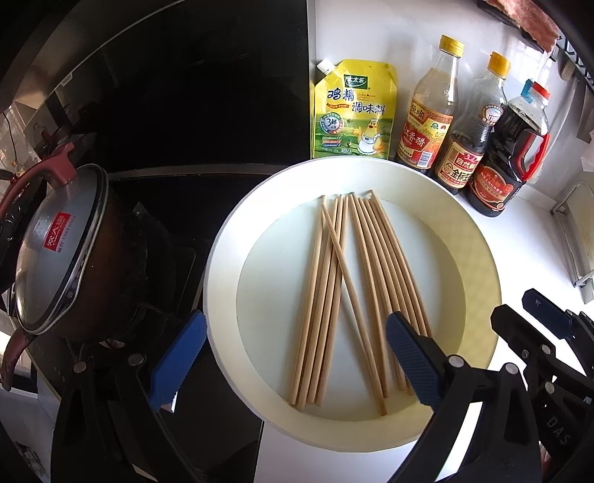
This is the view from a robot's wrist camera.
1. Looking at this photo, what's the depth of the spot at pixel 112,276 in cm? Round it. Say it as you would aloud.
Fifteen centimetres.
2. How far from the camera would you say the spot at pixel 452,190 is in cm? Round it. Say it as you would aloud.
Thirty-one centimetres.
3. Depth to the spot at pixel 423,176, please. Report lengths in cm. Round it. Say it as you would aloud.
Twenty-three centimetres.
